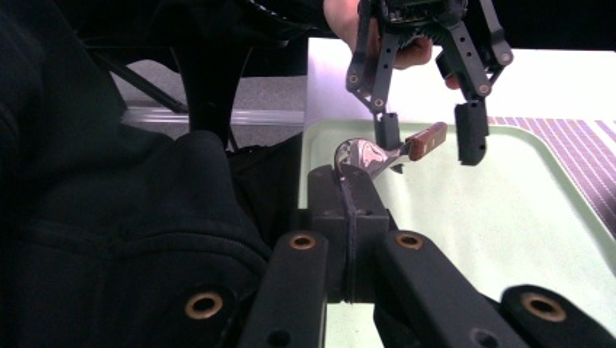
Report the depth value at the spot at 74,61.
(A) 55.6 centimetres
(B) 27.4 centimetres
(B)
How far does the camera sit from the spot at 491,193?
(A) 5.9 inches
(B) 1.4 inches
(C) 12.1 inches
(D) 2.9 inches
(C)
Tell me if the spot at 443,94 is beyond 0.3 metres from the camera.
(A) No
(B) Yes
(B)
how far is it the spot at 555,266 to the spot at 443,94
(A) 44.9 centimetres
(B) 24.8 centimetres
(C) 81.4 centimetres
(B)
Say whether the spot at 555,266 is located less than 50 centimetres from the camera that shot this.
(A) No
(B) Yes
(B)
